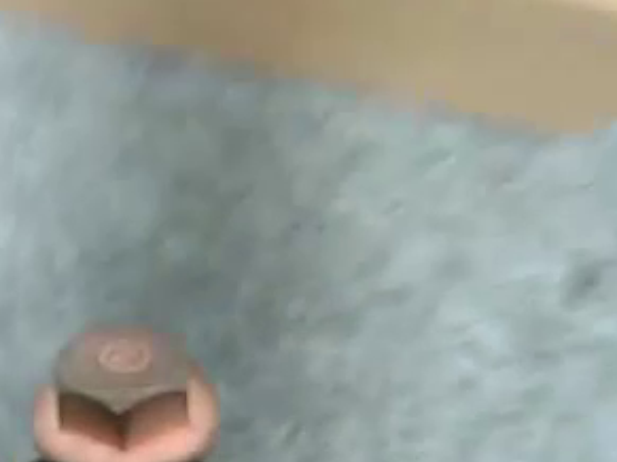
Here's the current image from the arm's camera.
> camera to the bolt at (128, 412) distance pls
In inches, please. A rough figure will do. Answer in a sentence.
The distance from the camera to the bolt at (128, 412) is 4 inches.
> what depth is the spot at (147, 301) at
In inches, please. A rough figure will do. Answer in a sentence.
The estimated depth of the spot at (147, 301) from the camera is 9 inches.
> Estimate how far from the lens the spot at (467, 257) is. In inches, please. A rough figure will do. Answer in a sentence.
Looking through the camera, the spot at (467, 257) is about 11 inches away.
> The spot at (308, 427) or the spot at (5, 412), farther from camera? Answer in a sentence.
Of the spot at (308, 427) and the spot at (5, 412), the one sitting further away is the spot at (308, 427).
